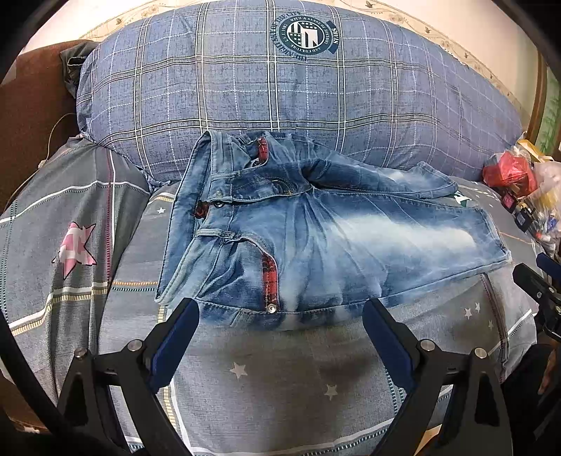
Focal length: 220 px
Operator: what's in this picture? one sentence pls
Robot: A crumpled piece of blue denim clothing lies on a grey, denim-style upholstered seat, with two dark gripper fingers in the foreground.
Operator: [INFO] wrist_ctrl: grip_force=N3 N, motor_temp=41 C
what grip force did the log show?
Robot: N3 N
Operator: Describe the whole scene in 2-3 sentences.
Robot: A faded blue denim garment is spread over a grey seat decorated with stars and contrast stitching, against a blue plaid backrest with a round badge. Red and clear plastic items are piled at the right edge. Black gripper fingers reach in from the bottom of the frame.
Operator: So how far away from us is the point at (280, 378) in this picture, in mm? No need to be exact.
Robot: 171 millimetres
